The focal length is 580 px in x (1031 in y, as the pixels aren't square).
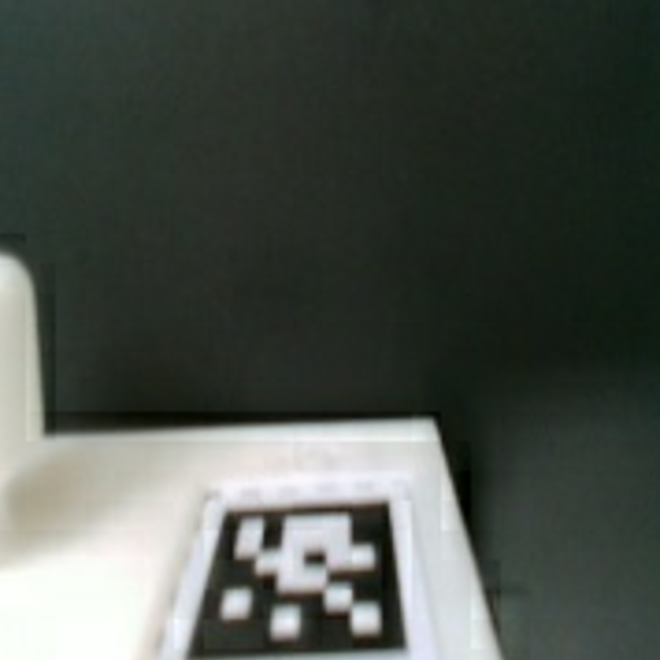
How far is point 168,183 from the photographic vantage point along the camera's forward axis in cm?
8.5

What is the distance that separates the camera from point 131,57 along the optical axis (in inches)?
3.26

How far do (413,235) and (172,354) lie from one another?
0.037 metres

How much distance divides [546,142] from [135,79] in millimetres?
58

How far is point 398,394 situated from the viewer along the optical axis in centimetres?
8.8

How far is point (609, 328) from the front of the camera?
3.39 inches

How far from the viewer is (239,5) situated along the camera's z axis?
8.1 centimetres

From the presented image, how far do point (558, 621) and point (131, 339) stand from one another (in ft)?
0.232

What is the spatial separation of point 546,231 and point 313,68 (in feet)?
0.119

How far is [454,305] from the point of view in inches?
3.39

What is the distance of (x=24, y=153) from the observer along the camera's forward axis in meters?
0.085

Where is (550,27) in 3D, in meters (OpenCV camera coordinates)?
(0.031, -0.024, 0.080)

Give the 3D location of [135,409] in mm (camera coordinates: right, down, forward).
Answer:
(-29, 7, 90)

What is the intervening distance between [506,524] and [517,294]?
0.021 m

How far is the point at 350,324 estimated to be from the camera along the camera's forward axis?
0.285ft

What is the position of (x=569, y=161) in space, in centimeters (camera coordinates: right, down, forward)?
(3.4, -1.4, 8.3)

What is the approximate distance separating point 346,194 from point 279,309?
0.014 meters

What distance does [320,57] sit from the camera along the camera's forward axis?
8.2cm
